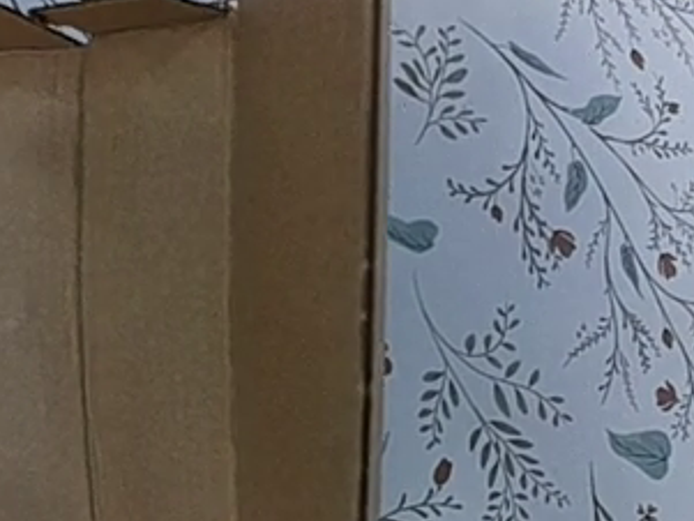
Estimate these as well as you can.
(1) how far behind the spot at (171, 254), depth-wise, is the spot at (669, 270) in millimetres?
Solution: 99 millimetres
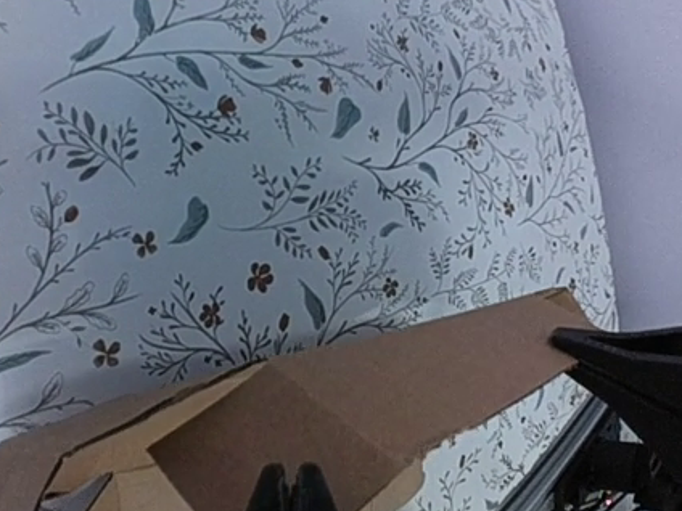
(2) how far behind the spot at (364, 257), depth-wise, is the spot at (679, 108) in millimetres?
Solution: 265 millimetres
